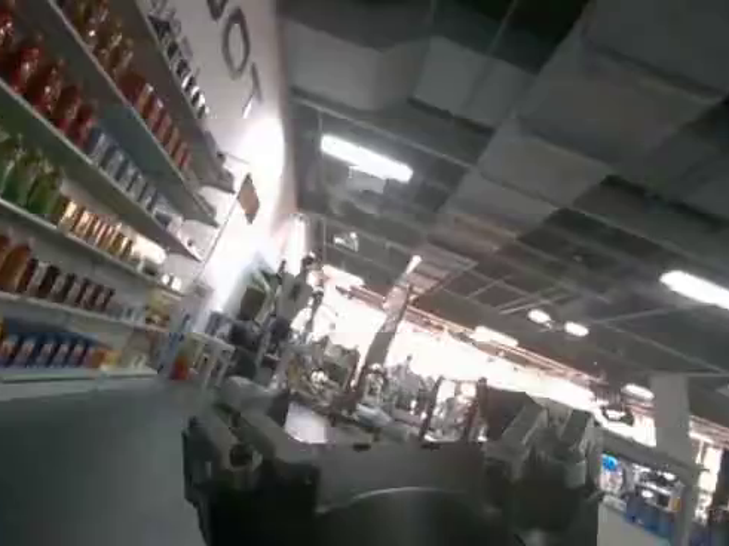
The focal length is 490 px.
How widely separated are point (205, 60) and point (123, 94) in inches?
52.80

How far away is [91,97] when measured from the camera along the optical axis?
2.149m

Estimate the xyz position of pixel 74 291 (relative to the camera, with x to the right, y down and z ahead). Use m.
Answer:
(-1.536, 0.099, 2.592)

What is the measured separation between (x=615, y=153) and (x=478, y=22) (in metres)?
1.551

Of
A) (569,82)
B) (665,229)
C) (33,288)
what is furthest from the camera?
(665,229)

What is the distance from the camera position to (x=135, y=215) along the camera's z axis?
2862 millimetres

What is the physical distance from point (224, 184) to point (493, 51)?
2550 mm

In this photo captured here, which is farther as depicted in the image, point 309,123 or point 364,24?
point 309,123

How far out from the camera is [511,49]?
13.737 feet

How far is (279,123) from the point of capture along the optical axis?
5.752 meters

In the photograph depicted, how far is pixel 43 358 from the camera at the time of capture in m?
2.708

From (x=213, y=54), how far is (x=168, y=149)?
1.114 meters

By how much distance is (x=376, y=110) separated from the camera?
17.852ft

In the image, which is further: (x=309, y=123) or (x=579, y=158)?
(x=309, y=123)

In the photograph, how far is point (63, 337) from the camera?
2803 mm

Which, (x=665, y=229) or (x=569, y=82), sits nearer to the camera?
(x=569, y=82)

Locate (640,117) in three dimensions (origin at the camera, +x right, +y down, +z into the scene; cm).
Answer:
(196.1, -109.9, 348.1)

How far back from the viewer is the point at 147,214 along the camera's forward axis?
2783 millimetres

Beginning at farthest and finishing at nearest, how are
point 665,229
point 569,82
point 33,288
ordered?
point 665,229, point 569,82, point 33,288

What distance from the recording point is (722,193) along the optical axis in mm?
4329

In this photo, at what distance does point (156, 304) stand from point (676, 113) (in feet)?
13.701

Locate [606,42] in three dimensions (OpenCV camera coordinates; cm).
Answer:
(150.0, -142.7, 304.5)

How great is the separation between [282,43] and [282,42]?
0.026 m
